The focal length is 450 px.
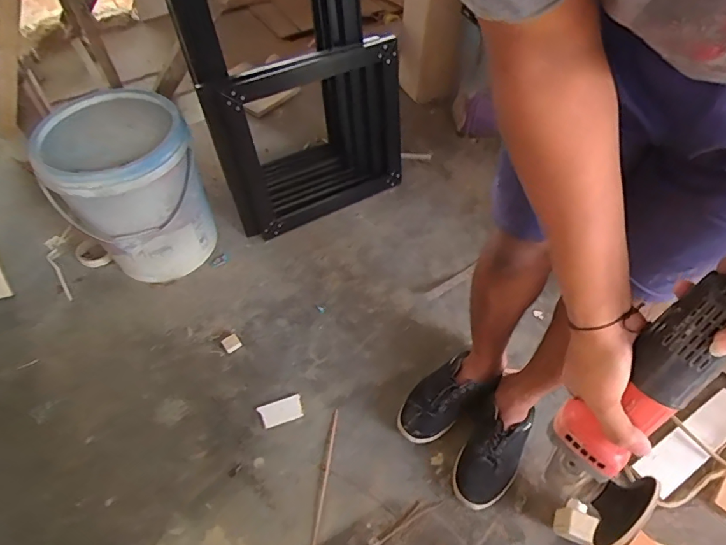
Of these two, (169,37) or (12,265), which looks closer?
(12,265)

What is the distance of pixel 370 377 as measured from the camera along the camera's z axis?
1020 mm

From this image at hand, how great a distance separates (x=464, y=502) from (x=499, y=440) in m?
0.131

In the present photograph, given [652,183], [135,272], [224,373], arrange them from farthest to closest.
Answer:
[135,272], [224,373], [652,183]

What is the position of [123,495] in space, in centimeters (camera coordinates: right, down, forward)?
(-46.9, 43.8, 88.4)

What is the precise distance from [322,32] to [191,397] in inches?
36.86

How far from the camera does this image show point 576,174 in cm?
35.0

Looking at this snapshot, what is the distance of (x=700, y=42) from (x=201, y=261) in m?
1.150

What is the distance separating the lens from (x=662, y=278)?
53.6 cm

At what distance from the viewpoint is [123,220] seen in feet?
3.353

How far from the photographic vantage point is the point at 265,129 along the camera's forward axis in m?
1.562

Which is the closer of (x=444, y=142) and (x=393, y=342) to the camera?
(x=393, y=342)

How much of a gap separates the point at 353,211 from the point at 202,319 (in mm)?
526

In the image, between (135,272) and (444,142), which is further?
(444,142)

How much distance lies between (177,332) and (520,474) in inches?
32.56

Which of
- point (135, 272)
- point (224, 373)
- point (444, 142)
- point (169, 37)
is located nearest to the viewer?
point (224, 373)

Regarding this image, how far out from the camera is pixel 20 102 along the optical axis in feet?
4.231

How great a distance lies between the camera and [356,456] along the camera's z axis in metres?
0.922

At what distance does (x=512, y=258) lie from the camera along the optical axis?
638 millimetres

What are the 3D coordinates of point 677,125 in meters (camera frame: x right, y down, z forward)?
(0.284, -0.133, 0.407)

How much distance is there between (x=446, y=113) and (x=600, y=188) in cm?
135.7

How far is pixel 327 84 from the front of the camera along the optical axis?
1.189m

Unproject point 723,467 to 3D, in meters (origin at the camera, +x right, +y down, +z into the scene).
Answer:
(0.694, 0.376, 0.869)
